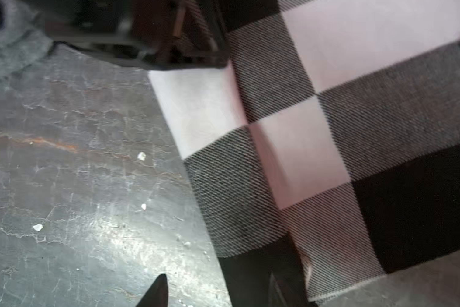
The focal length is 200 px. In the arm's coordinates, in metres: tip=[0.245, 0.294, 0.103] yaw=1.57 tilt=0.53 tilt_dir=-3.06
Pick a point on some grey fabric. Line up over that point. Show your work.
Grey fabric: pixel (241, 214)
Where the gripper would land: (221, 246)
Gap right in the image ≈ 0.016 m
Gap up in the image ≈ 0.024 m
Image right, in the arm's axes = (cos(yaw), sin(yaw)) = (cos(1.57), sin(1.57)) = (0.001, 1.000)
Image up, in the arm's axes = (-sin(yaw), cos(yaw)) = (-1.000, 0.001)
Move = gap right × image right + gap up × image up = 0.016 × (0.001, 1.000) + 0.024 × (-1.000, 0.001) = (-0.024, 0.016) m
Goal = tip + move = (0.245, 0.294) + (-0.024, 0.016) = (0.221, 0.310) m
Length of the move = √((-0.024)² + 0.016²) = 0.029 m
Lined up already (within 0.02 m)? 0.029 ≥ 0.02, so no
